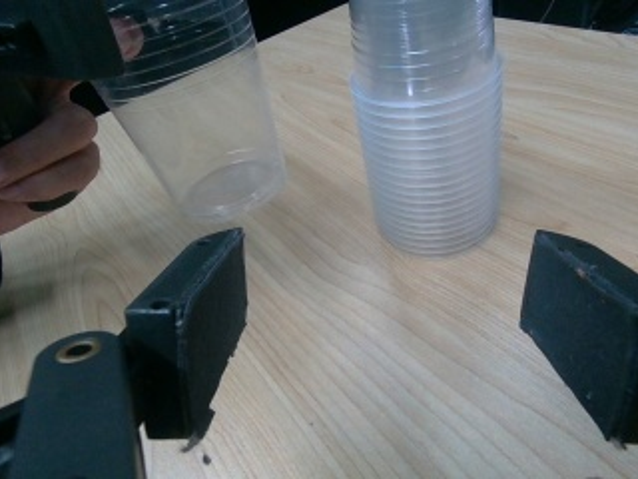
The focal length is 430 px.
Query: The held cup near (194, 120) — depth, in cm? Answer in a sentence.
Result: By my estimate, the held cup near (194, 120) is 15.3 centimetres from the camera.
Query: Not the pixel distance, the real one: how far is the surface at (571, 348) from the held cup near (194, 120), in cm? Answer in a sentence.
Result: The vector from the surface at (571, 348) to the held cup near (194, 120) has a length of 13.3 centimetres.
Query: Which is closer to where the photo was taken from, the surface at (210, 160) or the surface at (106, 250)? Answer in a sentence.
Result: Comparing the surface at (210, 160) with the surface at (106, 250), the nearer to the camera is the surface at (210, 160).
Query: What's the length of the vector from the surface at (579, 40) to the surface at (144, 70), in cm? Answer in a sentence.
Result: A straight line from the surface at (579, 40) to the surface at (144, 70) would be 40.2 centimetres long.
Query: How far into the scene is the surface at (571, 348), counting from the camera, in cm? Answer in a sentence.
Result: From the viewpoint of this photo, the surface at (571, 348) is 8.1 centimetres away.
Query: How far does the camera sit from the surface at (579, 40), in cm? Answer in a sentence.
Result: In camera coordinates, the surface at (579, 40) has a depth of 38.2 centimetres.
